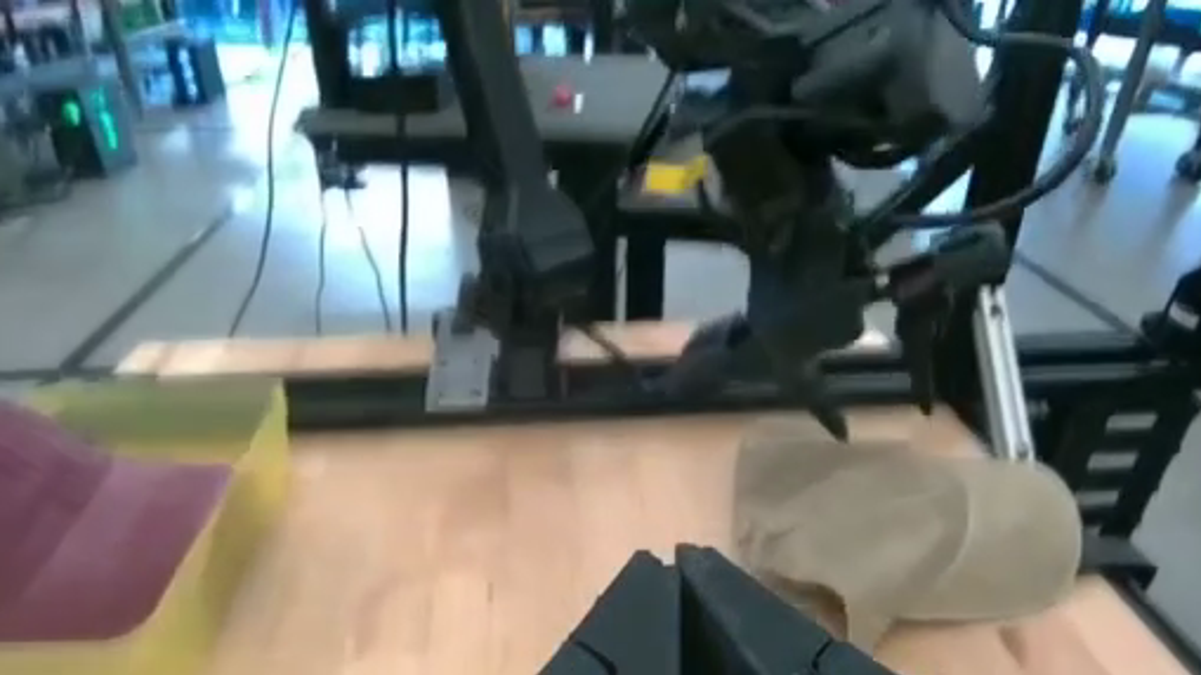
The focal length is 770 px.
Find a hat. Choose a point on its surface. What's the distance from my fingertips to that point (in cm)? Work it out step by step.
Where the fingertips would meet: at (667, 566), depth ~ 11.0 cm
Hat: at (890, 532), depth ~ 44.8 cm
Ahead = object depth - fingertip depth = 44.8 - 11.0 = 33.8 cm
Right of the fingertips ~ 16.3 cm
Down from the fingertips ~ 4.0 cm
Straight-line distance = sqrt(ahead**2 + right**2 + down**2) = sqrt(33.8**2 + 16.3**2 + 4.0**2) = 37.7 cm
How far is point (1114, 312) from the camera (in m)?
2.790
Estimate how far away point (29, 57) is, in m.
4.259
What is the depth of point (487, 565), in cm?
49.2
